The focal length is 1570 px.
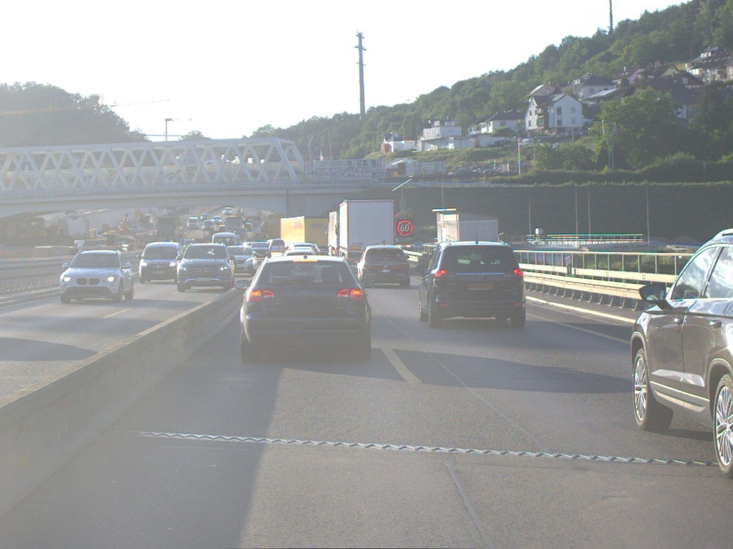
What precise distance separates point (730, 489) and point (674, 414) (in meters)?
2.18

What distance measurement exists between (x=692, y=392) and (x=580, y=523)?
2.70 metres

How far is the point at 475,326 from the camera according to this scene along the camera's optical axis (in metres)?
29.1

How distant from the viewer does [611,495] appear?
9.54 meters

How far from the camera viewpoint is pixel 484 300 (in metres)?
28.4

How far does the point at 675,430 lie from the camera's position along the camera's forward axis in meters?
11.8

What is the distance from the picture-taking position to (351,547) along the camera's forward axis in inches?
315

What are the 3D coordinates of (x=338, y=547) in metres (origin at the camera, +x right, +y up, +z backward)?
(-0.14, -1.38, -7.99)

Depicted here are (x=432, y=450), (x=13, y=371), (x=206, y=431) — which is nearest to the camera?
(x=432, y=450)

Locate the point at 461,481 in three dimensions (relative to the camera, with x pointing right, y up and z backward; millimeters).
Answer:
(617, -1348, -10272)

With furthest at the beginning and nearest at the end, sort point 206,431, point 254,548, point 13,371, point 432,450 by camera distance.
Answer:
point 13,371 → point 206,431 → point 432,450 → point 254,548

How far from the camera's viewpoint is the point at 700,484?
1005 centimetres

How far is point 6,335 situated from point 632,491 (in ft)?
63.2

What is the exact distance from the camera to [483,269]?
2849cm

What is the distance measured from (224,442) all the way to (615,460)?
3.12 metres

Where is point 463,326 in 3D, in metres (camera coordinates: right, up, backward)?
(1.76, -0.93, -28.44)

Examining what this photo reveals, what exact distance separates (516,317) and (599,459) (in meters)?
18.1

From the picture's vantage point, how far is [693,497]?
31.3 ft

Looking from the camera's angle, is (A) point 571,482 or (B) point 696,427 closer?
(A) point 571,482

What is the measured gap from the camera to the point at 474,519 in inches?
350

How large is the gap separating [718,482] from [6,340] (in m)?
17.9

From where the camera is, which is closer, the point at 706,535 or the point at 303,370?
the point at 706,535

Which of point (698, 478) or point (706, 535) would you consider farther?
point (698, 478)
